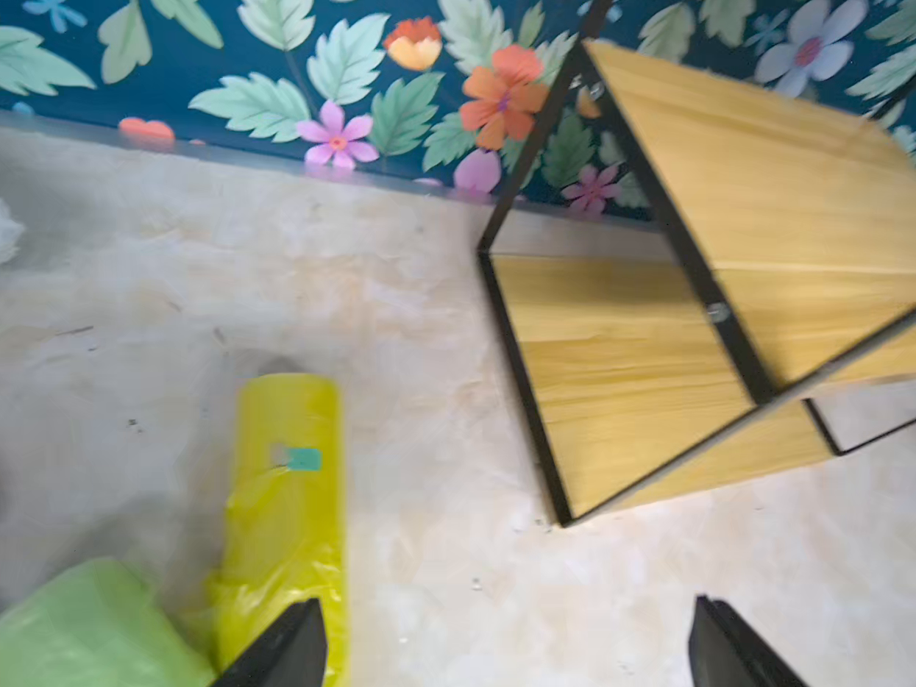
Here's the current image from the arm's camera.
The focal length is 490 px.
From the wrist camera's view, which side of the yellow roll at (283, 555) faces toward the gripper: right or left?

right

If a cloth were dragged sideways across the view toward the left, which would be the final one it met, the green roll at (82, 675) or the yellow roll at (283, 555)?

the green roll

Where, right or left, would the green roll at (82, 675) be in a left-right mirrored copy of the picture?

right

